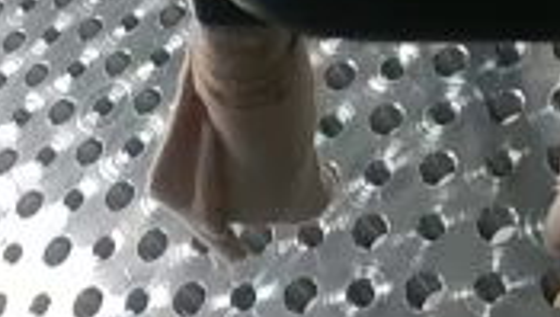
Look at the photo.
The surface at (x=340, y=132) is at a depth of 8.9 inches.
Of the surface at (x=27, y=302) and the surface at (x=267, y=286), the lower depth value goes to the surface at (x=267, y=286).
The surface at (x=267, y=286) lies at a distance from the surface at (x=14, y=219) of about 3.3 inches.
